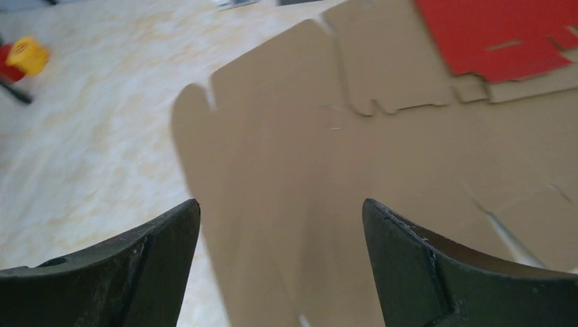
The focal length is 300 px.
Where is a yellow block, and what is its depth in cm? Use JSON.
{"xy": [28, 54], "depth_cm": 49.0}
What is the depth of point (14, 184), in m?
0.405
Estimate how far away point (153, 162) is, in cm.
36.2
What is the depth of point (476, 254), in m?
0.084
